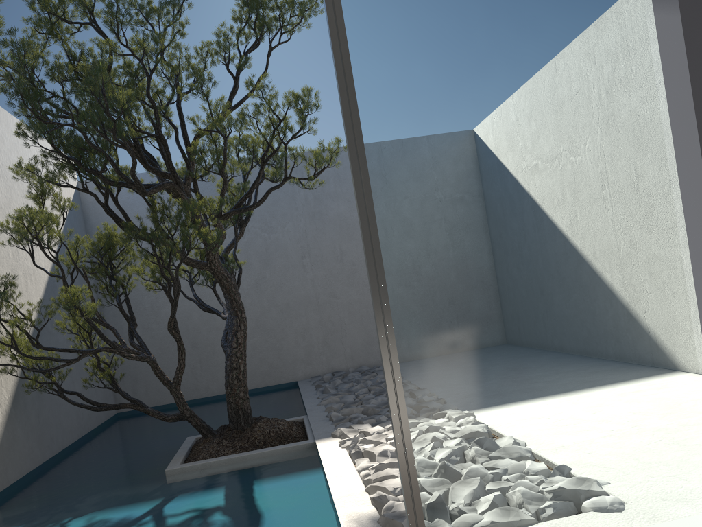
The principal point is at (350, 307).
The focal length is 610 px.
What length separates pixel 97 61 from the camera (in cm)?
311

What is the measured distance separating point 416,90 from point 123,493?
3161 millimetres

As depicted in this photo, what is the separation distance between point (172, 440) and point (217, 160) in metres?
2.65

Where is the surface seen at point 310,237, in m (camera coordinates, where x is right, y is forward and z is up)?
(-0.49, 7.43, 0.86)

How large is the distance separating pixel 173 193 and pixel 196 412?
9.71 feet

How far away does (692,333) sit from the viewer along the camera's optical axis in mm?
1704

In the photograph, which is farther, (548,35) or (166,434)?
(166,434)

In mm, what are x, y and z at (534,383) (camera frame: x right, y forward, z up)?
(498, 1645, -205)

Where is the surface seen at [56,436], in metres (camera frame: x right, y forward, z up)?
(-2.54, 5.22, -1.11)

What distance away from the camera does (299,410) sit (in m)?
5.63

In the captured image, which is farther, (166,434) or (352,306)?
(352,306)

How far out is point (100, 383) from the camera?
6.69 meters

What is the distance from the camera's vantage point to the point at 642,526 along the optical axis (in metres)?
1.69

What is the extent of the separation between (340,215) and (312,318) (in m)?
1.31

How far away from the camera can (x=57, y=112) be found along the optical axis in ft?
11.9

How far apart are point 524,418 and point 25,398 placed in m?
4.33

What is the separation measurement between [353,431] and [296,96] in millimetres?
2168

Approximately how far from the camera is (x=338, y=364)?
7.47 meters

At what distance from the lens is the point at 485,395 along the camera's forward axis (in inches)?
64.1

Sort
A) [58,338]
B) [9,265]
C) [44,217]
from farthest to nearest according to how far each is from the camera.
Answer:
[58,338], [9,265], [44,217]

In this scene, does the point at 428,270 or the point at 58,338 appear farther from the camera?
the point at 58,338

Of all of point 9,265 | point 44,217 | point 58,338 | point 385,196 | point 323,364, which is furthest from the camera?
point 323,364

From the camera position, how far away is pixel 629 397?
1680 millimetres
